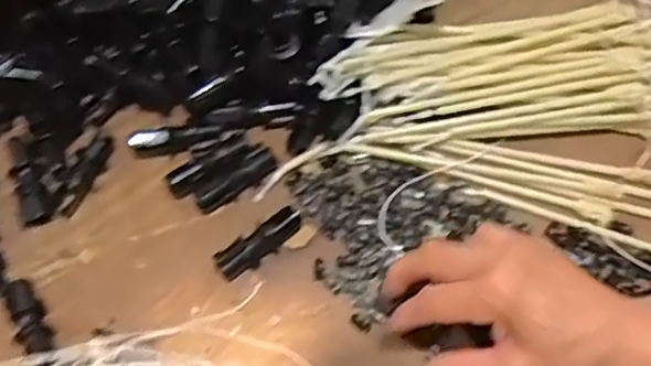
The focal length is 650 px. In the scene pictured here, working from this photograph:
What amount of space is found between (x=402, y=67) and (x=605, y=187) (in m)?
0.171

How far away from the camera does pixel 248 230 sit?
452mm

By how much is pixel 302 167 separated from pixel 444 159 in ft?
0.346

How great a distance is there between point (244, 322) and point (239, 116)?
0.150 m

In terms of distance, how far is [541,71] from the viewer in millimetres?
481

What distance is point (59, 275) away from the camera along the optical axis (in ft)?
1.489

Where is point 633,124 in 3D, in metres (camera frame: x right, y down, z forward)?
(0.226, -0.043, 0.474)

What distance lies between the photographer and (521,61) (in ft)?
1.585

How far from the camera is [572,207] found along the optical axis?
0.465 metres

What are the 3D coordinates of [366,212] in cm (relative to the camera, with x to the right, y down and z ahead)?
(3.0, 2.1, 46.4)

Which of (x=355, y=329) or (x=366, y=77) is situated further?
(x=366, y=77)

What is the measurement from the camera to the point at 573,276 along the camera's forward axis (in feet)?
1.141

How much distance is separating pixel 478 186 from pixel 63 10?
33.1 cm

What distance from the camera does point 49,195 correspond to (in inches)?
18.74

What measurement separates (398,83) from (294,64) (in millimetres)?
80

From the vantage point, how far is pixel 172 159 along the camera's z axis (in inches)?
19.31

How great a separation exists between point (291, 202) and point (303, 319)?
0.274 feet

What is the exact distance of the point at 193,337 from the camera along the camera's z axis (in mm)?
435

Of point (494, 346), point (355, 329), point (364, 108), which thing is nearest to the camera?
point (494, 346)

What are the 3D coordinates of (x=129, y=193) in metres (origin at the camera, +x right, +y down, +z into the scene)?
(-0.146, 0.008, 0.481)

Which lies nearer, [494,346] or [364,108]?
[494,346]

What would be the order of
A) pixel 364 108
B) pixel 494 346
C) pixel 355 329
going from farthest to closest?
1. pixel 364 108
2. pixel 355 329
3. pixel 494 346

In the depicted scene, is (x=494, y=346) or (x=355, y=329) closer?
(x=494, y=346)
